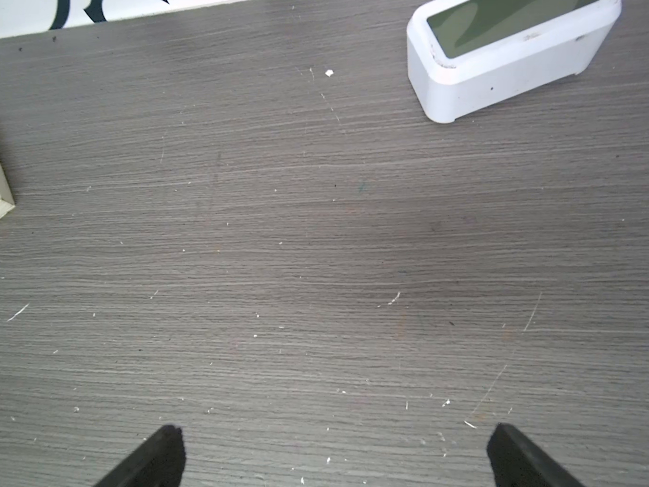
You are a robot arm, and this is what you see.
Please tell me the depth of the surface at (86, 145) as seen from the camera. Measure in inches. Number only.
14.1
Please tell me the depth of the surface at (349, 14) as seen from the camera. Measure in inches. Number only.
13.2
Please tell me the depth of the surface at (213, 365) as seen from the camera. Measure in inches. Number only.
9.8
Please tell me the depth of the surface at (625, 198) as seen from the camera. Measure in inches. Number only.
8.6
